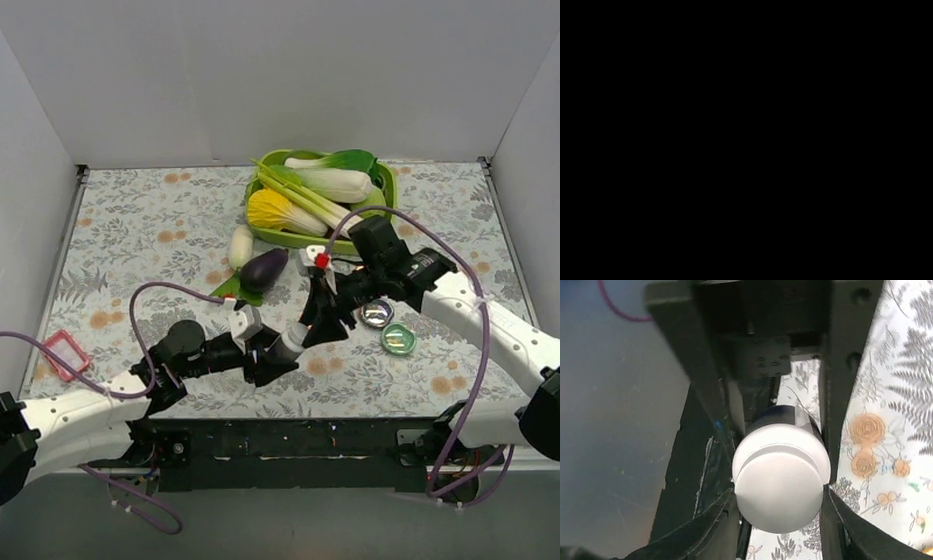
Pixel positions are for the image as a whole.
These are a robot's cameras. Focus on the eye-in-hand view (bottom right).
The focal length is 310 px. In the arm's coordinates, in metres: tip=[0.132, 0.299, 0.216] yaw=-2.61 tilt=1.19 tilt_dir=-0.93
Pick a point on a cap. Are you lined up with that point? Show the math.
Cap: at (781, 486)
Spot straight below the gripper: (780, 495)
Error right in the image ≈ 0.005 m
Error up in the image ≈ 0.001 m
Image right, in the arm's axes = (cos(yaw), sin(yaw)) = (cos(-2.61), sin(-2.61)) = (-0.862, -0.507)
Image up, in the arm's axes = (-sin(yaw), cos(yaw)) = (0.507, -0.862)
Move = error right × image right + error up × image up = 0.005 × (-0.862, -0.507) + 0.001 × (0.507, -0.862) = (-0.004, -0.003) m
Target = tip + move = (0.132, 0.299) + (-0.004, -0.003) = (0.128, 0.296) m
Distance to move = √((-0.004)² + (-0.003)²) = 0.005 m
Lined up (within 0.02 m)? 0.005 < 0.02, so yes
